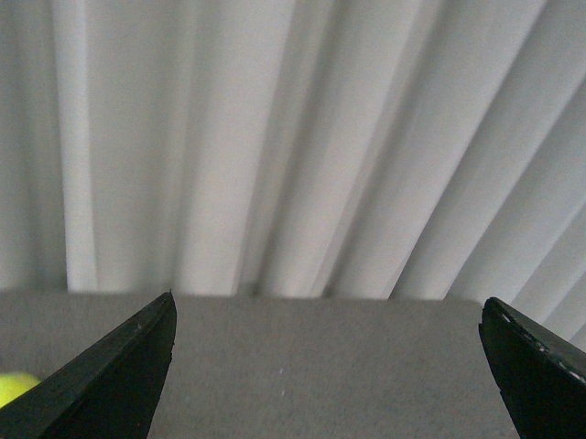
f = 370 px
Work out how far the surface at x=353, y=105 is from the camera's viewpoint. [millimetres] Tell me briefly. Looks like 482 millimetres.
The surface at x=51, y=290 is how far from the camera (millimetres)? Tell me briefly. Estimated at 504 millimetres.
Distance, the surface at x=309, y=284 to the surface at x=353, y=105 (millimetres)? Tell me briefly. Roughly 304 millimetres.
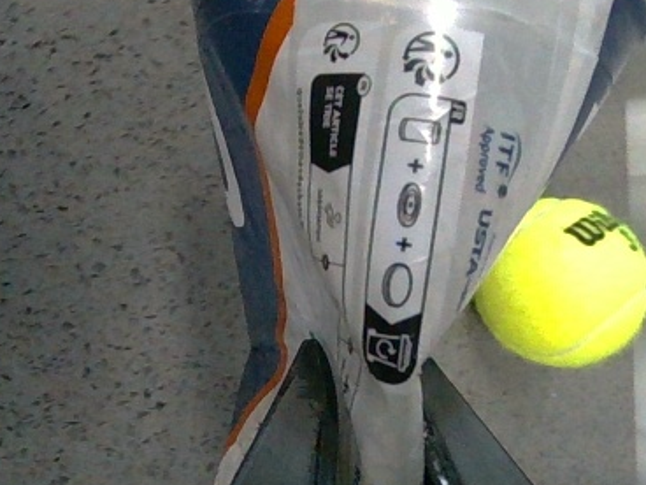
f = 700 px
Work out how far the surface at x=271, y=482 is from the camera's viewpoint. [millimetres] Tell me briefly. Looks like 71 millimetres.
The surface at x=471, y=434 is how far from the camera (millimetres)? Tell me briefly. Estimated at 78 millimetres.
Distance, the surface at x=271, y=482 to the surface at x=157, y=322 (millimetres)? Tell me briefly. Roughly 123 millimetres.
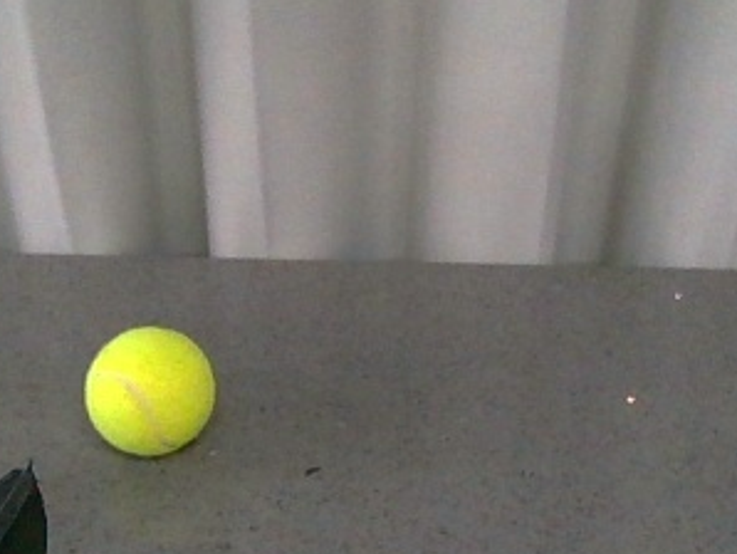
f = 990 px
Work out how far the surface at x=335, y=268 is from the camera's viewpoint. [millimetres] Tell me briefly. Looks like 700 millimetres.
The surface at x=354, y=535 is how far from the camera (millimetres)? Tell me briefly. Estimated at 476 millimetres.
Distance, the surface at x=456, y=473 to the surface at x=335, y=268 (millimetres)? Tell me briefly. Roughly 225 millimetres.
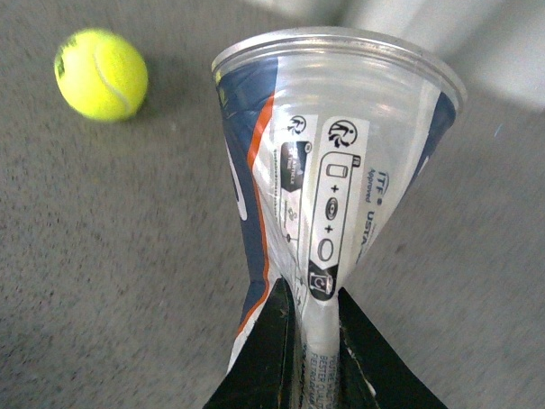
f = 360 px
Work out how far the surface at x=468, y=349 is from the camera's viewpoint. [millimetres] Tell me briefly. Looks like 322 millimetres.
The surface at x=213, y=168 is how far from the camera (millimetres)? Tell me briefly. Estimated at 328 millimetres.
Distance, the surface at x=213, y=168 to the surface at x=383, y=25 (millimetres)? Tell me briefly. Roughly 239 millimetres.
